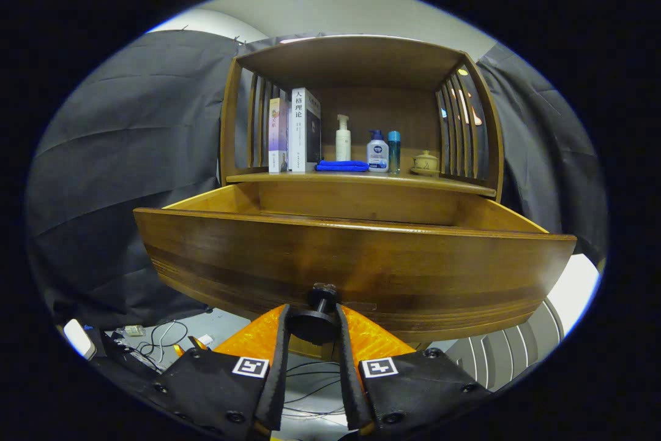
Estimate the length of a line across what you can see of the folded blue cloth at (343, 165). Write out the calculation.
True size: about 13.7 cm
Endpoints: (316, 165), (369, 166)
Size in the image = sqrt((369 - 316)^2 + (166 - 165)^2) = 53 px
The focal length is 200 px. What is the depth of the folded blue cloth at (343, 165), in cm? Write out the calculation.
Depth = focal length * true size / size in the image = 200 * 13.7 / 53 = 51.7 cm
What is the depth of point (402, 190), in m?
0.398
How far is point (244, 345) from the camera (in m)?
0.081
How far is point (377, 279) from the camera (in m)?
0.140
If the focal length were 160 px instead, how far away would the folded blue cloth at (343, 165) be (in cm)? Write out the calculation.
Depth = focal length * true size / size in the image = 160 * 13.7 / 53 = 41.4 cm
